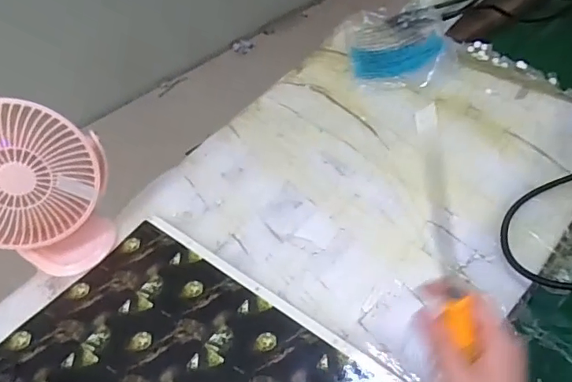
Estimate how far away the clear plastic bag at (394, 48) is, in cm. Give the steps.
Edge pixels: (348, 50), (452, 50)
Actual size ≈ 14.7 cm
Apparent size = 452 − 348 = 104 px
Focal length ≈ 500 px
Depth = focal length × actual size ÷ apparent size = 500 × 14.7 ÷ 104 = 70.7 cm
